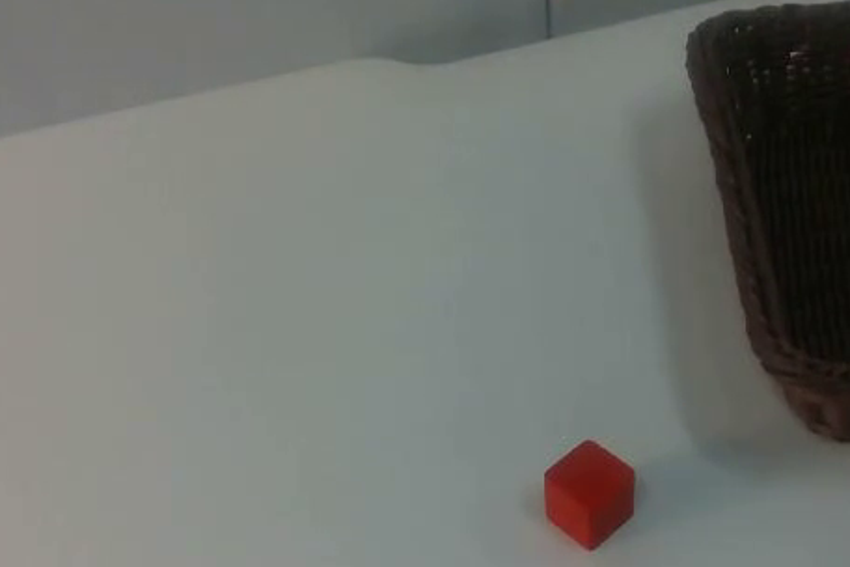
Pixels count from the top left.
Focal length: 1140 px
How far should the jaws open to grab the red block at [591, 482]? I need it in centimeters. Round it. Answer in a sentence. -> The true width of the red block at [591, 482] is 4 cm.
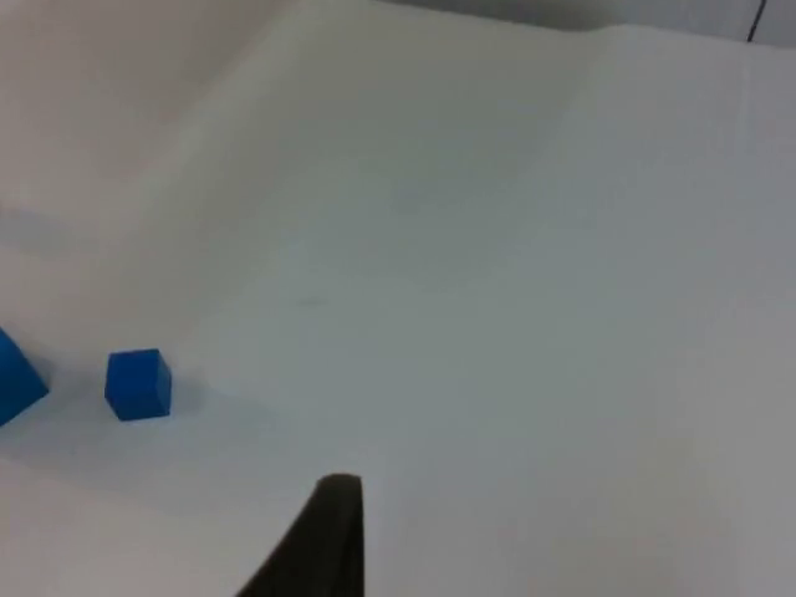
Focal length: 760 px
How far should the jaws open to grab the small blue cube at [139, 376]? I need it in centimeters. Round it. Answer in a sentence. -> The true width of the small blue cube at [139, 376] is 4 cm.
